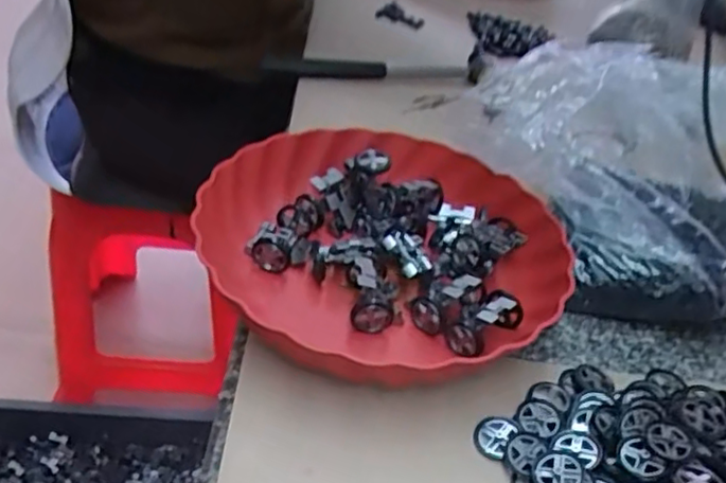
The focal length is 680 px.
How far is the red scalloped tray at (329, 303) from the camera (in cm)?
47.1
